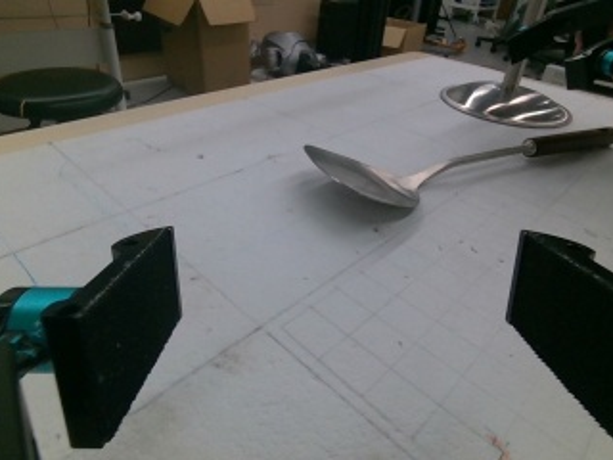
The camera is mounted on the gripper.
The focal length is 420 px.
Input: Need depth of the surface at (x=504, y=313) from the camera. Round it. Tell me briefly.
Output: About 8 inches.
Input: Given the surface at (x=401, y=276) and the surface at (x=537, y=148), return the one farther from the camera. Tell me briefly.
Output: The surface at (x=537, y=148) is the more distant one.
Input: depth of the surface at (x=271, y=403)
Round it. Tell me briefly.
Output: Roughly 6 inches from the viewpoint.
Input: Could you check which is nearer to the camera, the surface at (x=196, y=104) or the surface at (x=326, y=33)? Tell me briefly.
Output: It looks like the surface at (x=196, y=104) is nearer.
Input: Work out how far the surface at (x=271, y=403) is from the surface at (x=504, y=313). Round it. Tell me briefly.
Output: Roughly 5 inches.
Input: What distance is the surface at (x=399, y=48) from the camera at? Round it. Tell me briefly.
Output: Depth: 100 inches.
